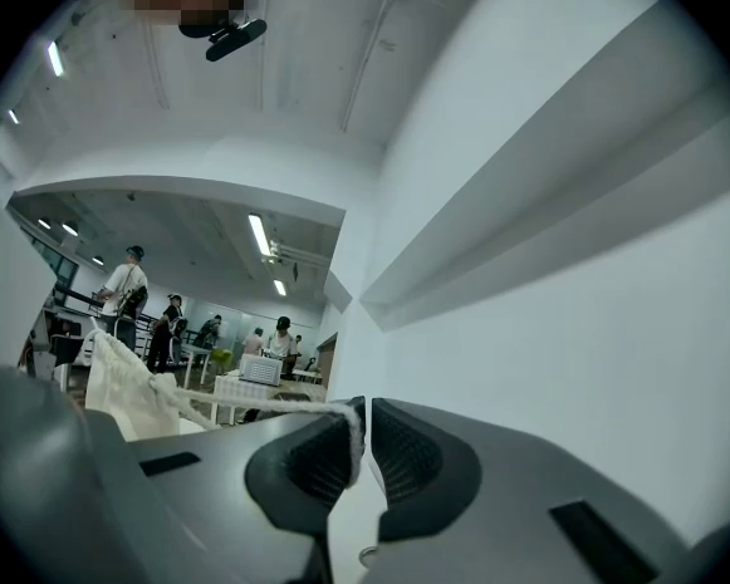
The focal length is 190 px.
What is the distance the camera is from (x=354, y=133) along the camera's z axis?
161.0 cm

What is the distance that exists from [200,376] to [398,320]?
560.2cm

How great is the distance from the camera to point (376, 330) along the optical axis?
3.195ft

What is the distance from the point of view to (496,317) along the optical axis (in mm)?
355

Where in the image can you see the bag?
(127,388)

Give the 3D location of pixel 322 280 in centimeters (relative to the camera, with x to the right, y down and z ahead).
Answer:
(-118.7, -31.9, 517.6)

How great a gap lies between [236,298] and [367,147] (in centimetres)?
634.9

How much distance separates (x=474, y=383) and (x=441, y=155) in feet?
1.914

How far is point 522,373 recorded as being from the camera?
261 mm

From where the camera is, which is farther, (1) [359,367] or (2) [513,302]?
(1) [359,367]

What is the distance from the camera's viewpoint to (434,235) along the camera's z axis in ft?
1.494

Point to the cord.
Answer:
[264, 405]

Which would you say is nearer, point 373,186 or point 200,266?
point 373,186

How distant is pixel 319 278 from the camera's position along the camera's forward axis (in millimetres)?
5088

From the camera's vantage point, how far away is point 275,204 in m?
1.313

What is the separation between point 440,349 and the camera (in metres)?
0.512

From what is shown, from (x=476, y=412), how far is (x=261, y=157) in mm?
1967

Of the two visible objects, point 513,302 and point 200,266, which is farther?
point 200,266

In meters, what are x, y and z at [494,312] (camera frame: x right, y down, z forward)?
(0.285, 0.041, 0.365)
